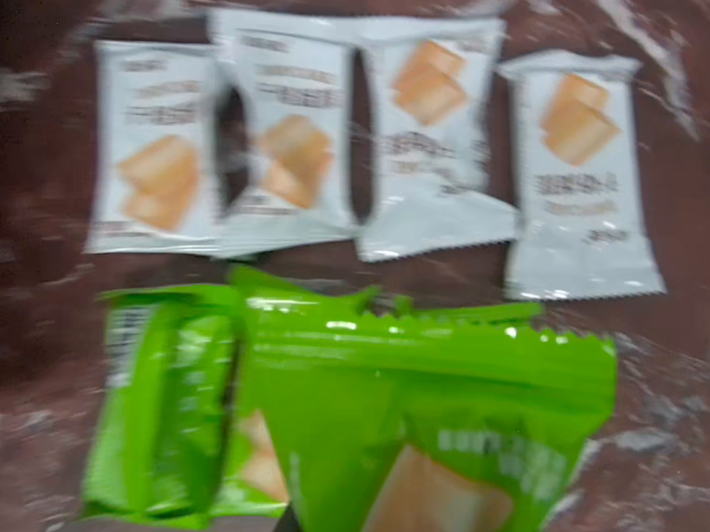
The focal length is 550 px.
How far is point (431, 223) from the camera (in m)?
0.197
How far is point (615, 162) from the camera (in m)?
0.205
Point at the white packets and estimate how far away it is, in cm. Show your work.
Location: (572, 169)
Endpoints: (571, 53), (586, 298)
Span in the image = √((586 - 571)² + (298 - 53)²) = 245 px
True span ≈ 8.6 cm
Distance from the camera = focal length × true span / span in the image = 550 × 8.6 / 245 = 19.3 cm
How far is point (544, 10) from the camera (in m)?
0.233
